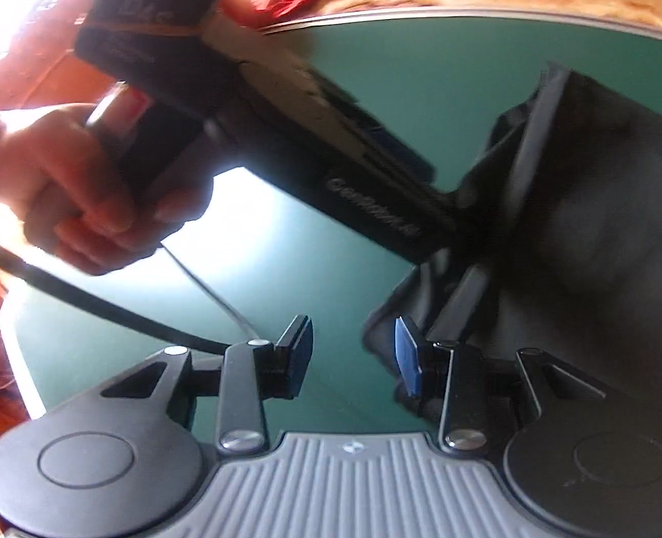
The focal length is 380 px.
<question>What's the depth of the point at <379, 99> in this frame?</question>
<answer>Measured from the camera, the point at <379, 99> is 29.4 centimetres away.</answer>
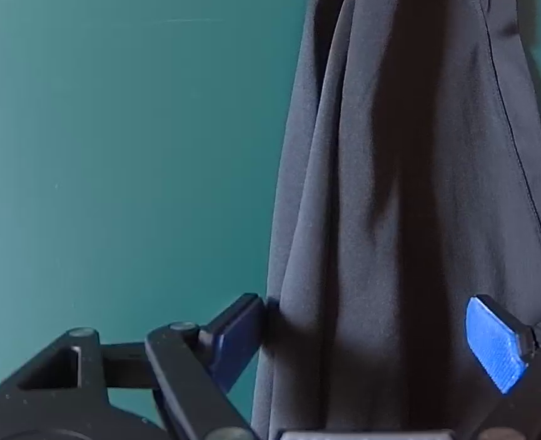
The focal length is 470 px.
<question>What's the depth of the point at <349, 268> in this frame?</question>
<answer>Measured from the camera, the point at <349, 268> is 16.9 centimetres away.</answer>
